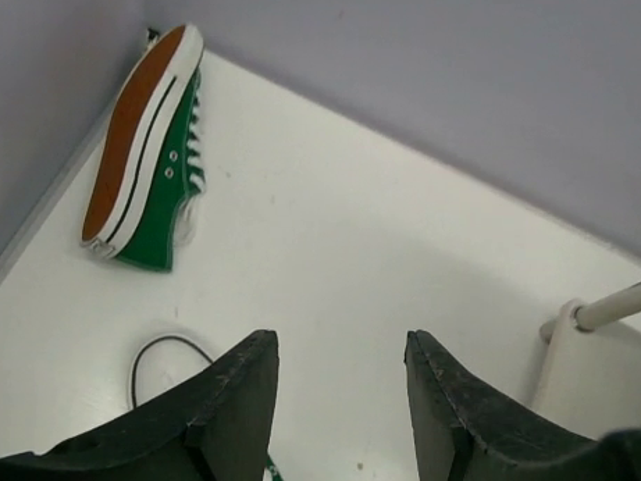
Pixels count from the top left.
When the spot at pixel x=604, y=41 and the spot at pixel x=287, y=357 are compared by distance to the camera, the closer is the spot at pixel x=604, y=41.
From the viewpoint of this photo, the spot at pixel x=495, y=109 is 56.0 cm away.
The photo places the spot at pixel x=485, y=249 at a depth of 62.2 cm.
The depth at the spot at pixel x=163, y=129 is 53.3 cm.
